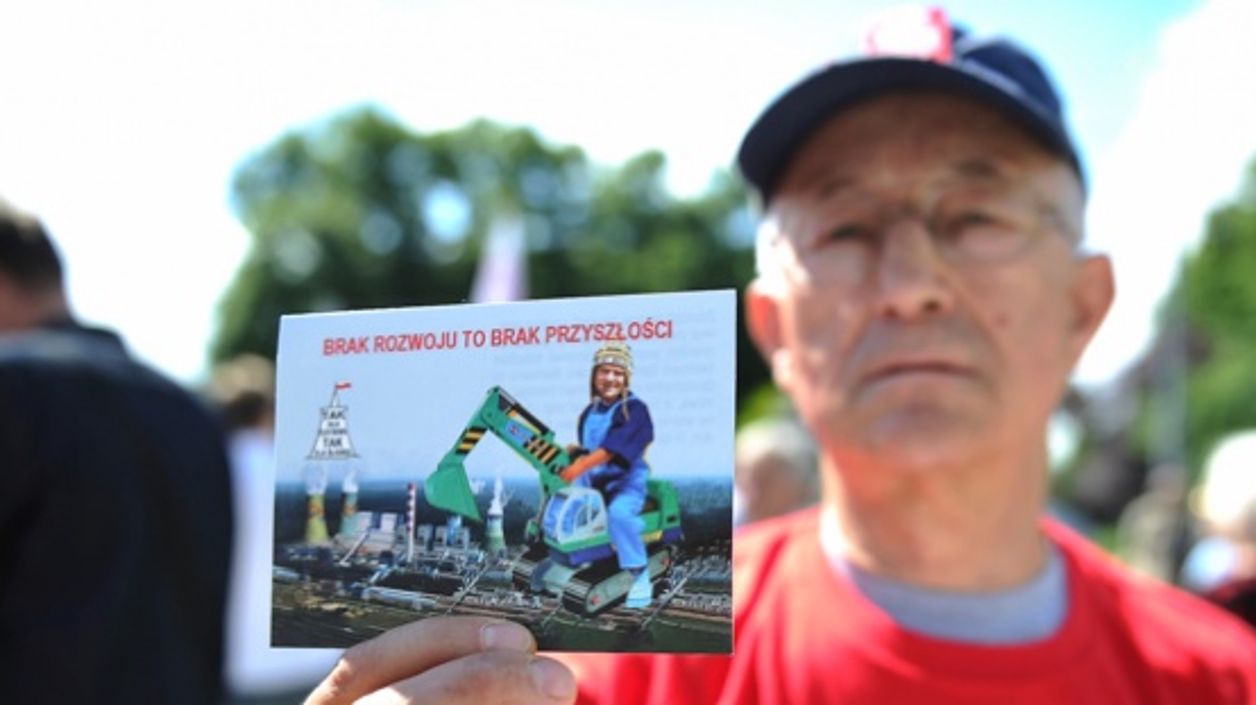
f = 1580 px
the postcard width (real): 156 mm.
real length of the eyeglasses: 136 mm.
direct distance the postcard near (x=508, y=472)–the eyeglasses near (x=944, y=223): 294 mm.
